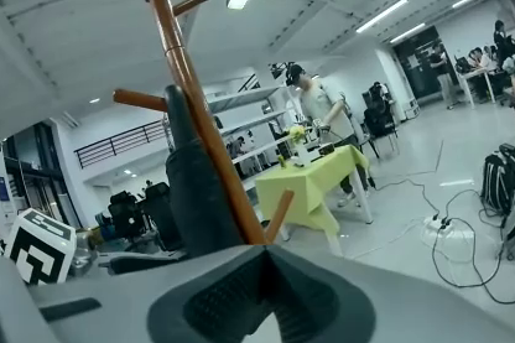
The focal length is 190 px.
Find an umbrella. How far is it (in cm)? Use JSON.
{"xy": [194, 186], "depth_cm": 17.9}
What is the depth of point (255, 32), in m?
2.798
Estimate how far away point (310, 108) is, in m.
1.891
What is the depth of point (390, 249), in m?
1.091
